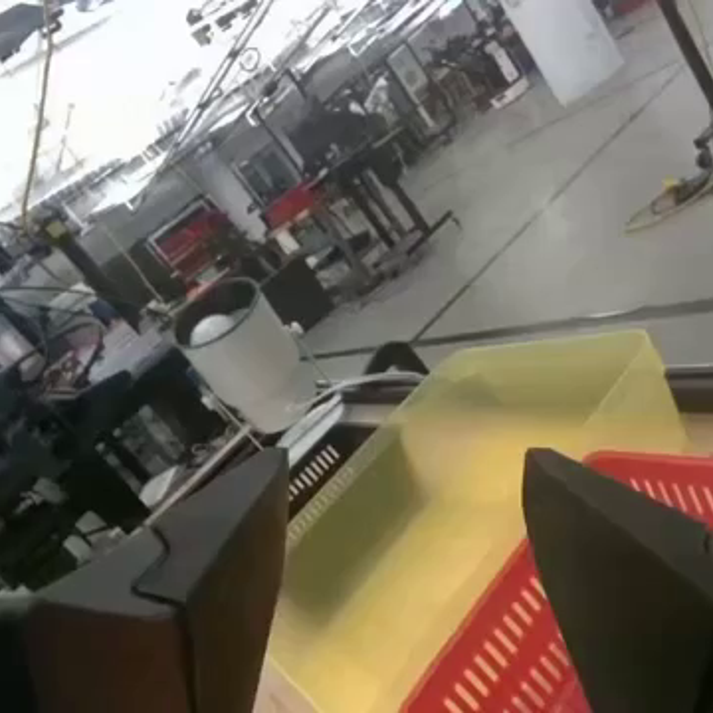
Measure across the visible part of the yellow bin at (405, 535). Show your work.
True size ≈ 31.3 cm
Opposite edges: (275, 668), (642, 332)
Apparent size = √((642 − 275)² + (668 − 332)²) = 498 px
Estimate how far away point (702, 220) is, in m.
2.639
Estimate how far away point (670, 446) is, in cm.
35.6
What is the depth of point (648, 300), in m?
2.397
